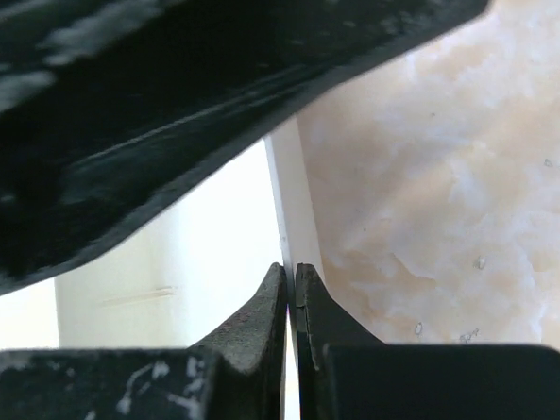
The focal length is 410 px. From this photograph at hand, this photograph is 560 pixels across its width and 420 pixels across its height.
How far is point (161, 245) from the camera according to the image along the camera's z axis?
255 millimetres

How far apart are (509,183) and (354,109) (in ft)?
0.302

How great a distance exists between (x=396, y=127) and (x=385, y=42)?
0.172m

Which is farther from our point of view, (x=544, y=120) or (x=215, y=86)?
(x=544, y=120)

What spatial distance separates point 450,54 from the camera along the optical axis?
0.218 m

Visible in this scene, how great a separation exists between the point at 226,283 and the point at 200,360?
0.209 metres

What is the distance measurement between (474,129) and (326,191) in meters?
0.086

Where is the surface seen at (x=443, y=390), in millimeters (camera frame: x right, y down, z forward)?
(13, 14, 31)

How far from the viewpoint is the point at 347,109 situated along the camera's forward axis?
230mm

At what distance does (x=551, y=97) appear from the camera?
20.3cm

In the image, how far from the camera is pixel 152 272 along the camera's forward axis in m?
0.256

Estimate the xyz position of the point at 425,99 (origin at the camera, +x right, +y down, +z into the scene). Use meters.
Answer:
(0.080, -0.061, 0.220)

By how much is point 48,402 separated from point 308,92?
0.048 meters

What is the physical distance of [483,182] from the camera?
0.208m

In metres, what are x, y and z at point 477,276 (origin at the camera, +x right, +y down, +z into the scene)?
(0.103, 0.034, 0.205)

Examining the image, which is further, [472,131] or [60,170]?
[472,131]

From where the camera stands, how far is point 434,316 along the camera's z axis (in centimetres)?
20.9

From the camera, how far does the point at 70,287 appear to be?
10.72 inches

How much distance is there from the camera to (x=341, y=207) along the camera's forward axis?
22.6 centimetres

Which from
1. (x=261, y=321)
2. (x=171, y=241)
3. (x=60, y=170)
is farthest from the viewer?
(x=171, y=241)

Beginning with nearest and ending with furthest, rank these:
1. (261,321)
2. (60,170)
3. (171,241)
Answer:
(60,170) → (261,321) → (171,241)

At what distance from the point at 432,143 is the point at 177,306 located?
17.5cm

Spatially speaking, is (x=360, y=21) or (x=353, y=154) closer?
(x=360, y=21)
